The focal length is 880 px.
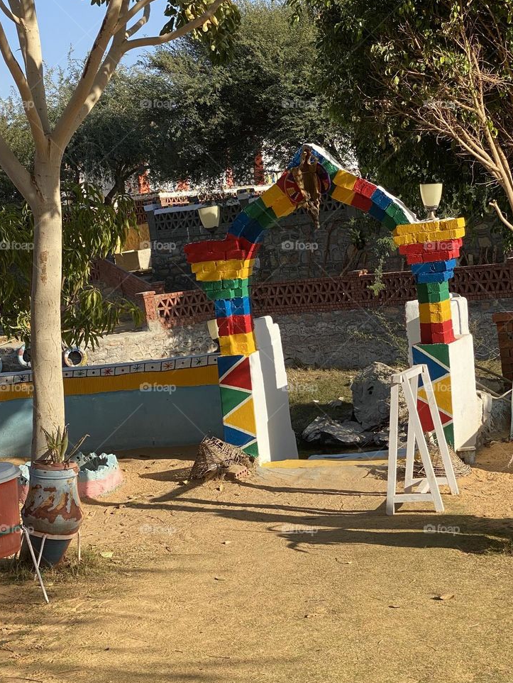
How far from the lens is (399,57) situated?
42.2 feet

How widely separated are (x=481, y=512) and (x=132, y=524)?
3.64 metres

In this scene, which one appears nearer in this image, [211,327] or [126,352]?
[211,327]

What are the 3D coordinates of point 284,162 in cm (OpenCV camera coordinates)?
(87, -563, 2783)

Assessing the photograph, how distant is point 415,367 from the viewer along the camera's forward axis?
8833 mm

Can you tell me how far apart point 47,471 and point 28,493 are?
0.87 feet

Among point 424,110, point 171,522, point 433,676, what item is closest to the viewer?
point 433,676

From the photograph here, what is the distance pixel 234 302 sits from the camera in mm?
11487

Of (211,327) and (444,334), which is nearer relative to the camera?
(444,334)

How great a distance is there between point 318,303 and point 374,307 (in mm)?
1474

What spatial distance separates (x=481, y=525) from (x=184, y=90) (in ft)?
70.9

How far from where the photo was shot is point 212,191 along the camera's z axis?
2975 centimetres

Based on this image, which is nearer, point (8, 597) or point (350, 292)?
point (8, 597)

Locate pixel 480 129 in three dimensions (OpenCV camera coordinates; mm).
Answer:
(3201, -3029, 12517)

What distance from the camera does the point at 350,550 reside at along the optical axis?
310 inches

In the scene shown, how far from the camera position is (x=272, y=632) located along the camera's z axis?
612cm

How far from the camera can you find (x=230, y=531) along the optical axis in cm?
885

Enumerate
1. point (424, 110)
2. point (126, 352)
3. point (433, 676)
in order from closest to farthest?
point (433, 676) < point (424, 110) < point (126, 352)

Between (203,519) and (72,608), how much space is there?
8.65 feet

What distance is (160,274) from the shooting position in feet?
88.7

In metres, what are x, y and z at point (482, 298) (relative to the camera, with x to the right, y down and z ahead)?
(5.41, -1.02, 21.01)

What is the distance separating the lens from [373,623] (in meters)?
6.10

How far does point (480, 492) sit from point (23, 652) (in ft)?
17.2
